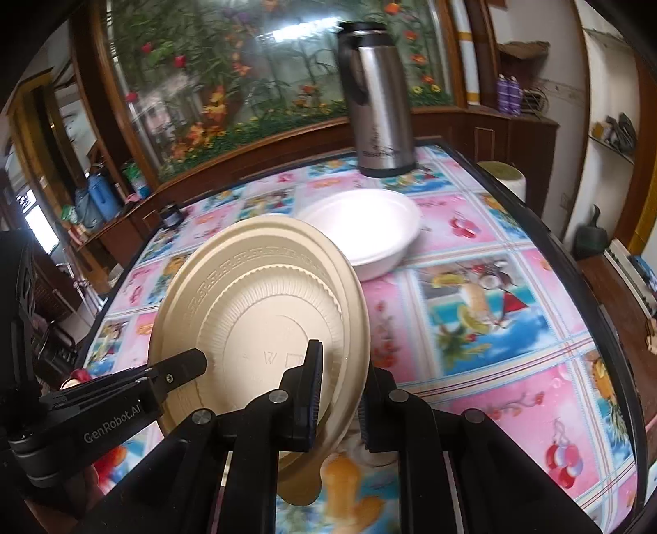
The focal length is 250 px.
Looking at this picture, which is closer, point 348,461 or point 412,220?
point 348,461

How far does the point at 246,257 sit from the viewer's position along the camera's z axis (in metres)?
0.16

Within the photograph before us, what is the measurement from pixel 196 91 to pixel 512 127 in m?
1.62

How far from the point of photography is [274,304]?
0.16m

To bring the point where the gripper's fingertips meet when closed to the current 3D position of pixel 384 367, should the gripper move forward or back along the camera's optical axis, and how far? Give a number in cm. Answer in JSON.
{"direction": "forward", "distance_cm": 7.5}

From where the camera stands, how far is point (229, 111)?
100.1cm

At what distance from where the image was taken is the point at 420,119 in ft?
3.35

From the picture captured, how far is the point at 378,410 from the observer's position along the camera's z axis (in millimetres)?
76

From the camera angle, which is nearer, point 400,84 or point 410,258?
point 410,258

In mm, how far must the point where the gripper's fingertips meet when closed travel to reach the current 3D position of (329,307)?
27

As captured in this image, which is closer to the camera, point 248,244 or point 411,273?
point 248,244

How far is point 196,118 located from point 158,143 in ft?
1.07

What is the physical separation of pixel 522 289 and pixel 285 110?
129.8 centimetres

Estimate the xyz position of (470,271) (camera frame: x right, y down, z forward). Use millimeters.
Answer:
(149, -13, 250)

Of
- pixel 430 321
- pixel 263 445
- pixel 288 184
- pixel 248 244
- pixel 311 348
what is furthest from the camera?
pixel 288 184

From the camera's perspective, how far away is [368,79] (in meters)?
0.30

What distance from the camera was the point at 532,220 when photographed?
0.28 m

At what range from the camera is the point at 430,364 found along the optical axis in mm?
195

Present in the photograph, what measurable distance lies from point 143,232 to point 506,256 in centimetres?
174.4

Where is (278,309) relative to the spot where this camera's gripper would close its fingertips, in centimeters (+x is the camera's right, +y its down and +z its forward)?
(-3.8, -1.9, 3.2)

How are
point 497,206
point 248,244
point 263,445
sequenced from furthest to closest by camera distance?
point 497,206
point 248,244
point 263,445

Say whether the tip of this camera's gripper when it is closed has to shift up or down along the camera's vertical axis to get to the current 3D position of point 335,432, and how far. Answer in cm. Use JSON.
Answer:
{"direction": "down", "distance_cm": 1.7}

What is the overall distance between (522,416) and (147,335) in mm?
462

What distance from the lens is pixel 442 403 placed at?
0.17 metres

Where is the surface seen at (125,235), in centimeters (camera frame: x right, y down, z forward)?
(-136.5, -30.5, 120.0)

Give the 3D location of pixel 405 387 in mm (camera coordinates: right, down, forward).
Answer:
(57, 85, 187)

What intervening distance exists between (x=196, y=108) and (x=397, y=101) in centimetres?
119.7
